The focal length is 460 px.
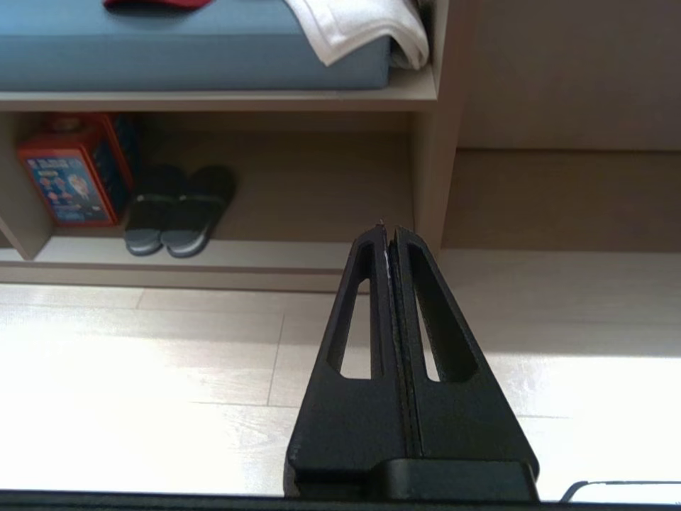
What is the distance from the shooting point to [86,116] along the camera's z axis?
954 mm

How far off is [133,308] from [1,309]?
28.0 cm

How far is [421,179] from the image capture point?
84.6 centimetres

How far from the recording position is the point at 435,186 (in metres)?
0.750

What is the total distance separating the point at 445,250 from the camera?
1.020m

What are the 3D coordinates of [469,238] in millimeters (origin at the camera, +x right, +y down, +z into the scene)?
(293, -39, 1046)

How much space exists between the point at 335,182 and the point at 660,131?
878 millimetres

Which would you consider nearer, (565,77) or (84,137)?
(84,137)

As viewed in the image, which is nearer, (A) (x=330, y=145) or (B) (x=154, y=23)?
(B) (x=154, y=23)

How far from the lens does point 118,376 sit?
0.841m

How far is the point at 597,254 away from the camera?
0.998 m

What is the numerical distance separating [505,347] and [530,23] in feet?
2.426

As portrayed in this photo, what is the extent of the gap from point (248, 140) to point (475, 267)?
2.201 ft

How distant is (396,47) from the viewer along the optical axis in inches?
26.29

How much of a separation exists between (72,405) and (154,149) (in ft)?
2.216

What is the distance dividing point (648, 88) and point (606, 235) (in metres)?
0.410

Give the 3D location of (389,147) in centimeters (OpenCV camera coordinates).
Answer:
(12.5, -27.6, 118.3)

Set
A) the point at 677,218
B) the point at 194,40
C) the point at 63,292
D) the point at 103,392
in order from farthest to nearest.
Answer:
the point at 677,218 → the point at 63,292 → the point at 103,392 → the point at 194,40

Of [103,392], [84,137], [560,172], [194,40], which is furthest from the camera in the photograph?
[560,172]

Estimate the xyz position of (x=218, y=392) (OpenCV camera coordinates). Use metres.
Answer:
(-0.214, 0.241, 0.811)

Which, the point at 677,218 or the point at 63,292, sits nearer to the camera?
the point at 63,292

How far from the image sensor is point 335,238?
0.963 metres

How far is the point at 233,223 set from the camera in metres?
1.008
